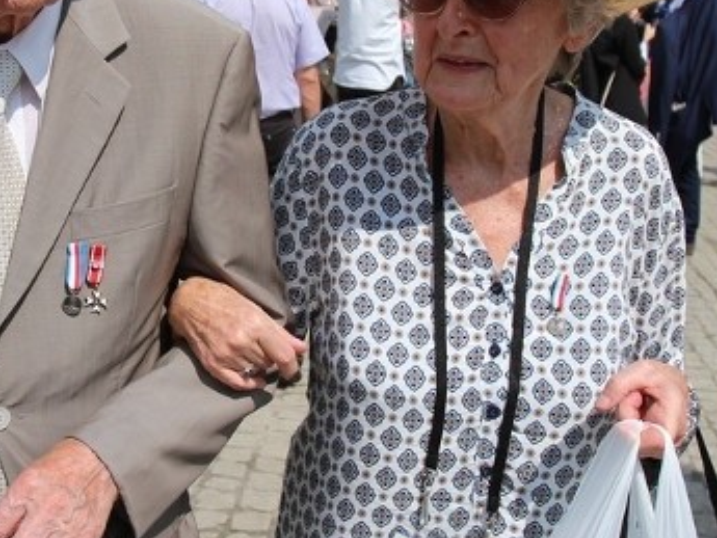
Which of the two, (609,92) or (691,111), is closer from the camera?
(609,92)

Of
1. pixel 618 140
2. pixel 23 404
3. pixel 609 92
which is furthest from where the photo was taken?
pixel 609 92

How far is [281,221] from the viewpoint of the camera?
83.4 inches

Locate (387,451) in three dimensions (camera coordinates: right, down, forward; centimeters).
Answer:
(4, 27, 201)

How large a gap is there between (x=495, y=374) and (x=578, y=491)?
22cm

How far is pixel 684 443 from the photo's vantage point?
1990mm

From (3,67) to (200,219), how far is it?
355mm

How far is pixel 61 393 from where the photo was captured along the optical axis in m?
1.76

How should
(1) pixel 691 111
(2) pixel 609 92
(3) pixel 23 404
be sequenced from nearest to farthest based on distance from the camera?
(3) pixel 23 404
(2) pixel 609 92
(1) pixel 691 111

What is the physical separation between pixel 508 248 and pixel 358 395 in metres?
0.32

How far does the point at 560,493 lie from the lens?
202 cm

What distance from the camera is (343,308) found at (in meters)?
2.01

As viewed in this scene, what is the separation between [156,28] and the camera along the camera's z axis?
186 cm

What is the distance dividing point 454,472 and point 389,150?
49 cm

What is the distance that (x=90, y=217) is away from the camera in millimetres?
1754

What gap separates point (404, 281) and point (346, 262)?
92mm

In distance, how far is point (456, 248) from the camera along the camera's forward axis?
1991 millimetres

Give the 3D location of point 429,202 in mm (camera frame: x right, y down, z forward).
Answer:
(105, -101, 2005)

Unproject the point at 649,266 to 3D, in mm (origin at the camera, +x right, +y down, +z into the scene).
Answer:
(442, -6, 2097)

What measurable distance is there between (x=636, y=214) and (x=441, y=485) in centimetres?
50

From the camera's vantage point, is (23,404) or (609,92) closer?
(23,404)

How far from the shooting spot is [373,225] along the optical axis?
2.01 m

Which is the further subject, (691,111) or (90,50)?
(691,111)
